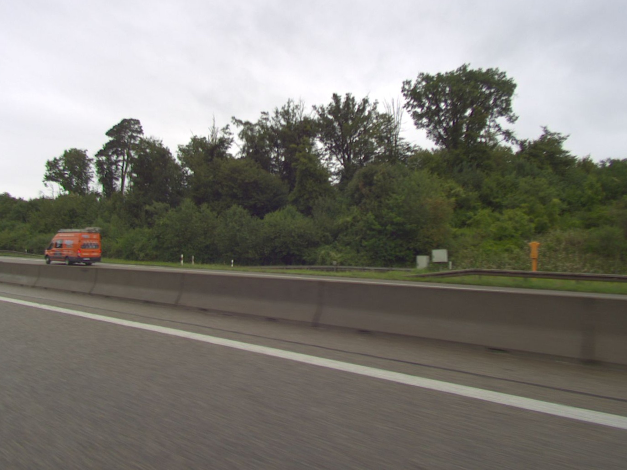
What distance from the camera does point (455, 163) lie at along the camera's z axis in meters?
71.8

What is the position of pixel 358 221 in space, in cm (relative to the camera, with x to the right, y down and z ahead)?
(483, -145, 5156)

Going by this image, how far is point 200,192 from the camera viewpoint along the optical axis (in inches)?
2946

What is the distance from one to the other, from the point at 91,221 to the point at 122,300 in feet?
215

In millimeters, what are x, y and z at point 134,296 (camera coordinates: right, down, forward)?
(-4655, 1549, 11383)

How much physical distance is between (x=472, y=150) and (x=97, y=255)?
5516 cm

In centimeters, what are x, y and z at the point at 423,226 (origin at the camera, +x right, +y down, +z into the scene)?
(1029, -80, 4490)

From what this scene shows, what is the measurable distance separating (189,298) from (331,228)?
137ft

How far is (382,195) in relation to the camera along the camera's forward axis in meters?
48.4

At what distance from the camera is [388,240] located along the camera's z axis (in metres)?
44.7

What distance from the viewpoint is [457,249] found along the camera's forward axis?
4670 centimetres

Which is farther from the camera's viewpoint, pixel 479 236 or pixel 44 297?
pixel 479 236

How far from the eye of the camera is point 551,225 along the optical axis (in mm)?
48197

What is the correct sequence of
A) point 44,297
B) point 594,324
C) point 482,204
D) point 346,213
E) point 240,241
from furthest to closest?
point 482,204
point 346,213
point 240,241
point 44,297
point 594,324

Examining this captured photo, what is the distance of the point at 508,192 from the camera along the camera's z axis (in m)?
60.9

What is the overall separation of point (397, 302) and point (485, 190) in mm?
57196

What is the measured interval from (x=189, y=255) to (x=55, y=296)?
40553 millimetres

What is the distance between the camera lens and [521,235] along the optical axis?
153ft

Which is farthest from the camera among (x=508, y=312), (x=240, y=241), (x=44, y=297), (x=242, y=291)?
(x=240, y=241)

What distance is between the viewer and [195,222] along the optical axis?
2202 inches

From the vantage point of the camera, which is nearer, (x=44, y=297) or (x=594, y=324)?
(x=594, y=324)

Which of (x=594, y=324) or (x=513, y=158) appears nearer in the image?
(x=594, y=324)

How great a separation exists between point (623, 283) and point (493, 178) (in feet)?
143
